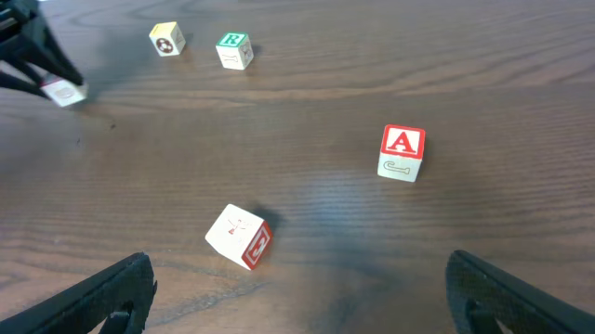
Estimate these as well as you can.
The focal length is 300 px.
**does the gripper's pointing line pass within 4 cm of the cube near (403, 139)
Return JSON.**
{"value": false}

**Could you estimate how far the cube near (403, 139) is from the camera (centimetres)? Return JSON.**
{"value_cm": 22.5}

